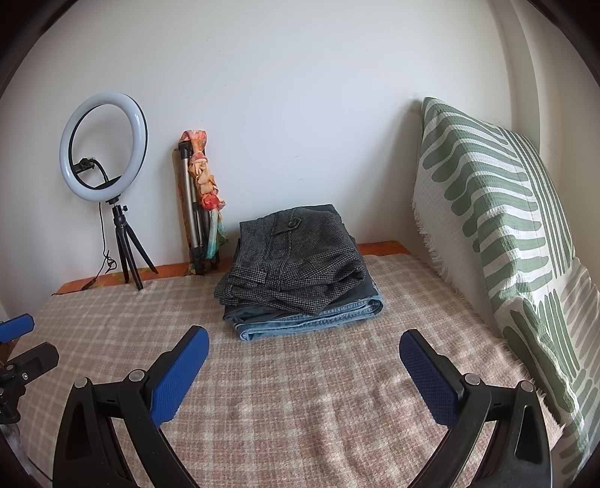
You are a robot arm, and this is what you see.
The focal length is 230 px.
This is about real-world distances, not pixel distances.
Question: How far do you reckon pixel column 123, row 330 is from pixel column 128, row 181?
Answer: 11.4 inches

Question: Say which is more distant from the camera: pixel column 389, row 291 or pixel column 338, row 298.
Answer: pixel column 389, row 291

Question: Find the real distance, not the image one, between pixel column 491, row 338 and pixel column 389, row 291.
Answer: 8.5 inches

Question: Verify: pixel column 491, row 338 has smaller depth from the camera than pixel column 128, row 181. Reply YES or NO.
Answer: YES

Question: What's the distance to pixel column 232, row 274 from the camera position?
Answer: 12.3 inches

